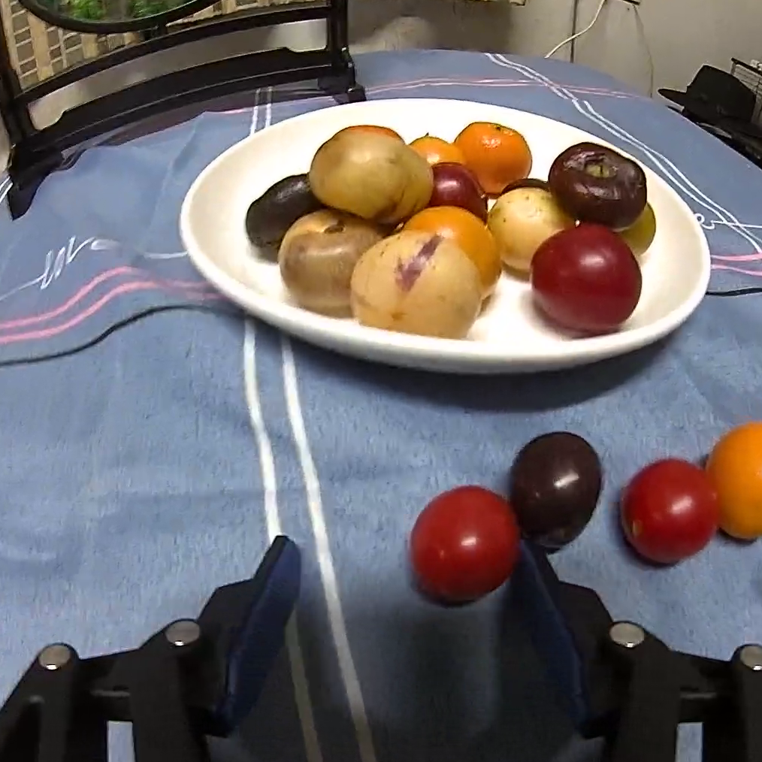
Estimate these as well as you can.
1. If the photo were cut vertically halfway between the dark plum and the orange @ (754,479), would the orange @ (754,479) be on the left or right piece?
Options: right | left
right
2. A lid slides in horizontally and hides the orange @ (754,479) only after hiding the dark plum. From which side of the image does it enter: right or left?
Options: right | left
left
